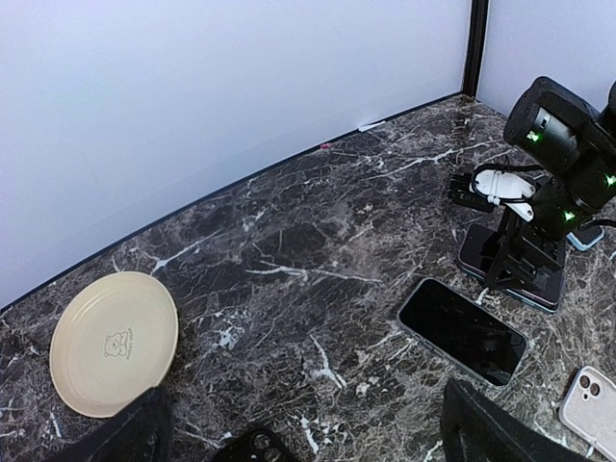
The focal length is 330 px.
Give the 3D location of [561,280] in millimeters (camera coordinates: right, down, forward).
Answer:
(336, 62, 329)

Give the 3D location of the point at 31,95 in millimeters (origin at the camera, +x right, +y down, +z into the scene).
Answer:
(-350, -178, 304)

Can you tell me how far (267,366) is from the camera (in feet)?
1.090

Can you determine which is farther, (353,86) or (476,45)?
(476,45)

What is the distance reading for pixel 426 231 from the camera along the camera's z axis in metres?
0.426

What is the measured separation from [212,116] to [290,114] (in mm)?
139

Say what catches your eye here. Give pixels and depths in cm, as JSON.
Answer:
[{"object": "cream plate", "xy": [114, 342], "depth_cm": 35.9}]

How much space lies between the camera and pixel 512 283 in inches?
12.69

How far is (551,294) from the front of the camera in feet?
1.042

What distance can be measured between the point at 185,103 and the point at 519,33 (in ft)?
2.347

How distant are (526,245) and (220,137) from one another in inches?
17.67

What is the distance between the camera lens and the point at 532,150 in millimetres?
219

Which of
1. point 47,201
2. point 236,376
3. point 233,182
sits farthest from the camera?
point 233,182

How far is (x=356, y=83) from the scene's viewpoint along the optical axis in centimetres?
57.0

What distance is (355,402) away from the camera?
294 mm

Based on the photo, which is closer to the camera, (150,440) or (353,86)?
(150,440)

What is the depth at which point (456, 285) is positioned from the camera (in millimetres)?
365

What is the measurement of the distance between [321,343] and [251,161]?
0.343m
